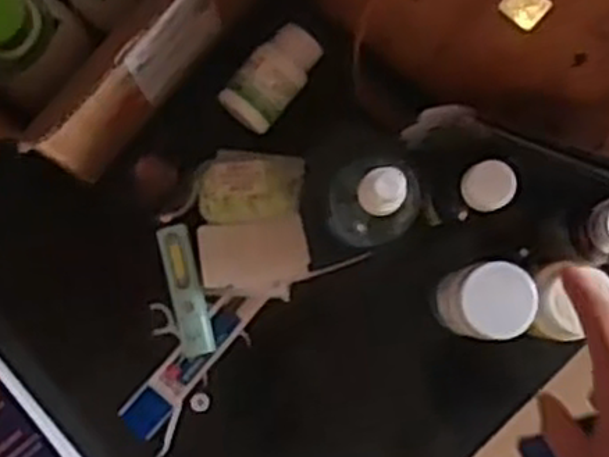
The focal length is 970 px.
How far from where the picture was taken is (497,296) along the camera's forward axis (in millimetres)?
588

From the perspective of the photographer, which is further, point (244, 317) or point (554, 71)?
point (244, 317)

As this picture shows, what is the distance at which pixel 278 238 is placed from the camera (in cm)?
66.5

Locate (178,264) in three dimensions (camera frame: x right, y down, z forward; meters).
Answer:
(-0.086, 0.025, 0.660)

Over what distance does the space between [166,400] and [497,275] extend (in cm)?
24.4

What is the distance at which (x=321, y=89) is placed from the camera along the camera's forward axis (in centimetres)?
67.9

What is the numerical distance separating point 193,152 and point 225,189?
0.155 feet

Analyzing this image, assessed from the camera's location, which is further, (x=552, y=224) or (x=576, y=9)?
(x=552, y=224)

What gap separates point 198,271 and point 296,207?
81 mm

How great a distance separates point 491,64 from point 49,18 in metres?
0.265

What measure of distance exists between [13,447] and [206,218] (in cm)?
20.5

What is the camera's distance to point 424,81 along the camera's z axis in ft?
2.085

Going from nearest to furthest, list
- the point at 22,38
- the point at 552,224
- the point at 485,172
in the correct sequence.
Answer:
the point at 22,38, the point at 485,172, the point at 552,224

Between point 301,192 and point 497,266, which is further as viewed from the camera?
point 301,192

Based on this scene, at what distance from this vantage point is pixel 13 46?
51.0 cm

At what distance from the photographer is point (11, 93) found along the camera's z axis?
0.508 m

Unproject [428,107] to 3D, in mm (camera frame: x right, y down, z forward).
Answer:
(81, -79, 637)

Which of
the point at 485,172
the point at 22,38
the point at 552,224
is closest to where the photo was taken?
the point at 22,38

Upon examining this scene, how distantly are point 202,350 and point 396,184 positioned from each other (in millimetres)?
200

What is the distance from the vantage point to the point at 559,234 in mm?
647

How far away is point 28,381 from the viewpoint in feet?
2.197

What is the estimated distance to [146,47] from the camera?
22.43 inches

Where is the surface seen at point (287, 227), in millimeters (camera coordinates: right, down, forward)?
(-12, -1, 668)
